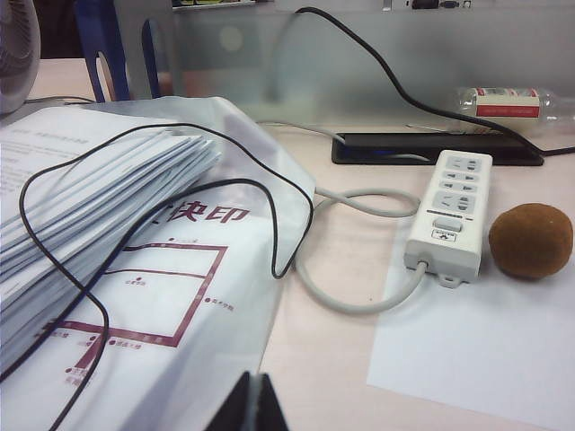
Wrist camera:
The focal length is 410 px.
Prompt: In this photo, does the spot at (x=172, y=294) lie less than 60 centimetres from the point the shot was taken from? (yes/no)
Response: Yes.

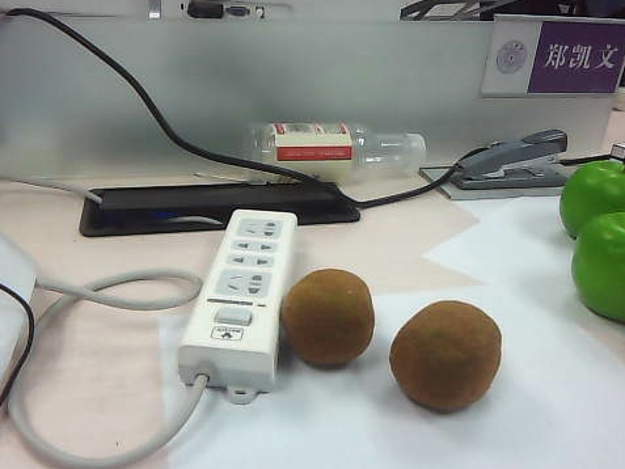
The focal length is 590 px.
Prompt: In this photo, does the spot at (x=459, y=83) lie less than 40 centimetres from the point the shot was taken from? (yes/no)
Response: No.

